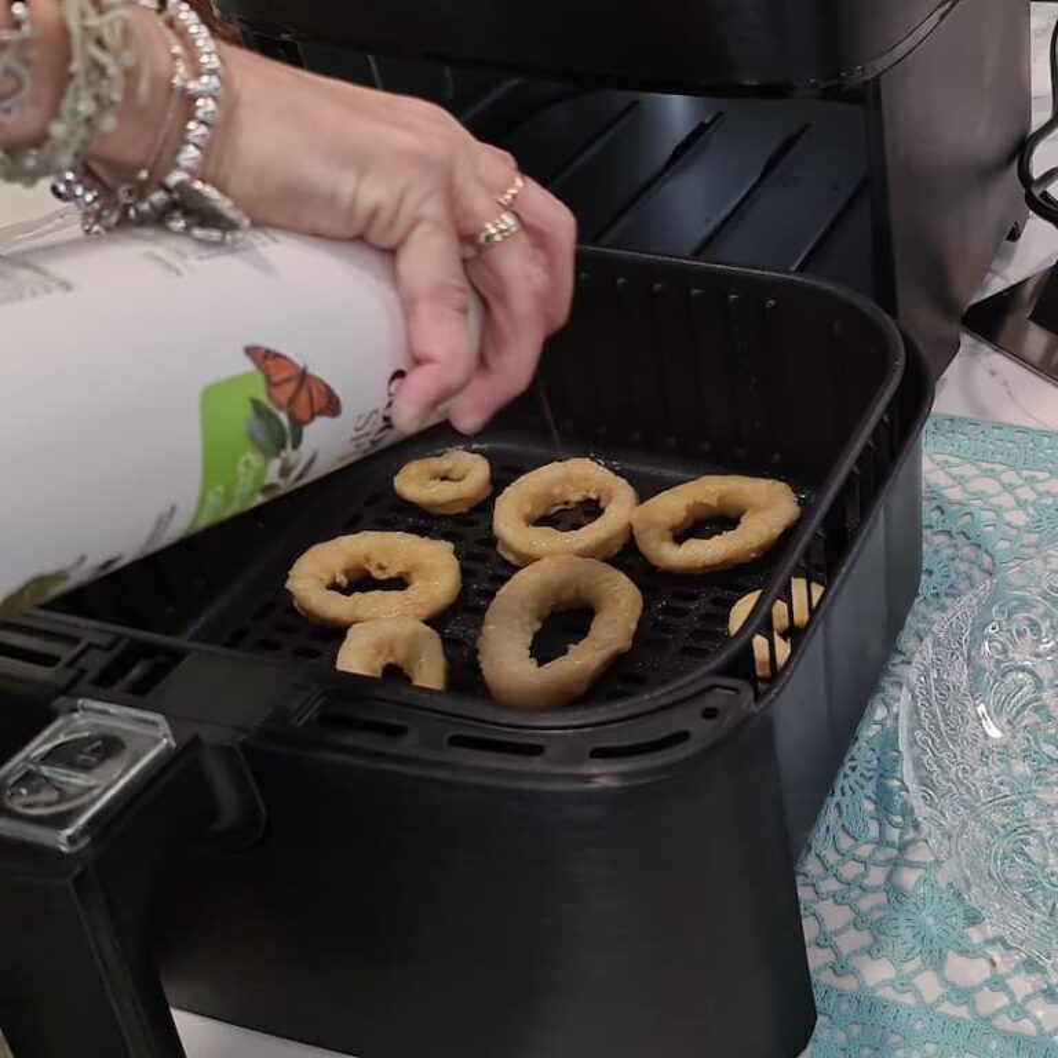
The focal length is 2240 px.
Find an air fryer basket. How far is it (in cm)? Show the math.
Location: (631, 416)
Edges: (66, 609), (900, 368)
Apparent size = sqrt((900 - 66)**2 + (609 - 368)**2) = 868 px
True size ~ 31.1 cm
Depth = focal length * true size / apparent size = 2240 * 31.1 / 868 = 80.3 cm
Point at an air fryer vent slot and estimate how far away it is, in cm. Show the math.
Location: (639, 747)
Edges: (590, 755), (689, 737)
Apparent size = sqrt((689 - 590)**2 + (755 - 737)**2) = 101 px
True size ~ 2.5 cm
Depth = focal length * true size / apparent size = 2240 * 2.5 / 101 = 55.4 cm
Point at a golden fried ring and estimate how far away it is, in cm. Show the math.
Location: (379, 565)
Edges: (287, 584), (459, 572)
Apparent size = sqrt((459 - 287)**2 + (584 - 572)**2) = 172 px
True size ~ 6.1 cm
Depth = focal length * true size / apparent size = 2240 * 6.1 / 172 = 79.4 cm
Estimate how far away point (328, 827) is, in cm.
58.8
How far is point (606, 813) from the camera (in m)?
0.55
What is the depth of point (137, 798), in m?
0.54
